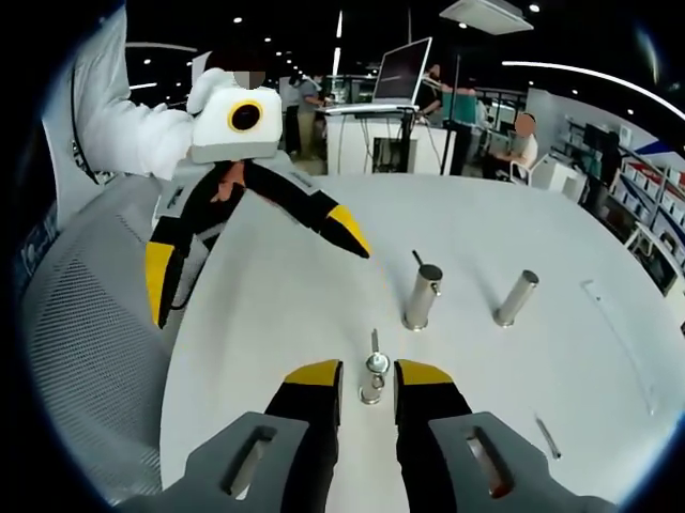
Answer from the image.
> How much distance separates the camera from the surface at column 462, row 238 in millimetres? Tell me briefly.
That's 321mm.
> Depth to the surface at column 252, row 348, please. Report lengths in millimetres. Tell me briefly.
It's about 177mm away.
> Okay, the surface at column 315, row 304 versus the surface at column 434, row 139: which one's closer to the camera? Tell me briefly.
The surface at column 315, row 304, I think.
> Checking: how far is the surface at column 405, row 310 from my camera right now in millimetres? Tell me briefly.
218mm.
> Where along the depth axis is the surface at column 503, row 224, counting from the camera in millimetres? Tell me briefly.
The camera is 365mm from the surface at column 503, row 224.
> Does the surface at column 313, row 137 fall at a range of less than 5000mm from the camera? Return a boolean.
true
